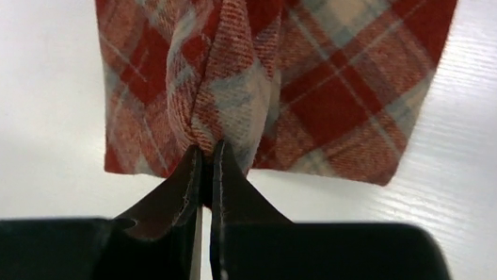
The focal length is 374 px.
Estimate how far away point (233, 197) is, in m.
0.09
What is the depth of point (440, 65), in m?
0.24
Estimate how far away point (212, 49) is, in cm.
14.5
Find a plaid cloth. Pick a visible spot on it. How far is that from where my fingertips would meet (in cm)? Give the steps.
Where the fingertips would meet: pixel (212, 152), depth ≈ 14.9 cm
Plaid cloth: pixel (299, 17), depth ≈ 25.2 cm
Ahead = object depth − fingertip depth = 25.2 − 14.9 = 10.3 cm
Right of the fingertips ≈ 5.5 cm
Down from the fingertips ≈ -7.8 cm
Straight-line distance = √(ahead² + right² + down²) = √(10.3² + 5.5² + (-7.8)²) = 14.0 cm
